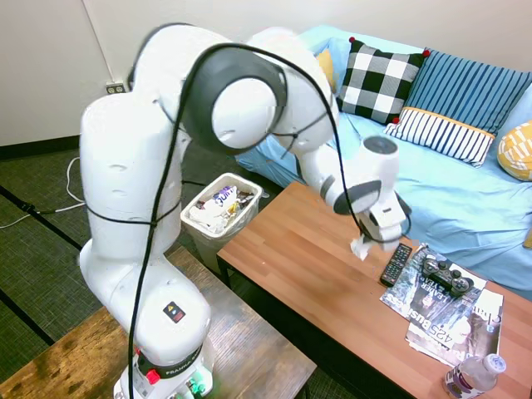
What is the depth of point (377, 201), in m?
0.721
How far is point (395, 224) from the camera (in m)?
0.723
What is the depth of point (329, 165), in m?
0.667
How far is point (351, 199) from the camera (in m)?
0.631
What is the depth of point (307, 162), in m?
0.690
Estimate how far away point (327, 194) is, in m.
0.659
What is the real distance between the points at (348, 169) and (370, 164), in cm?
4.2
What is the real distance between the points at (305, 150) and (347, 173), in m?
0.184
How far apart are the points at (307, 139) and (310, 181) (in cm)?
24.3
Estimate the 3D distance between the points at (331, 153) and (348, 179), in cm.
8.8
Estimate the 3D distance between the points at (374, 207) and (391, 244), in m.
0.106
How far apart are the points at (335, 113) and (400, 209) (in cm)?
34.8
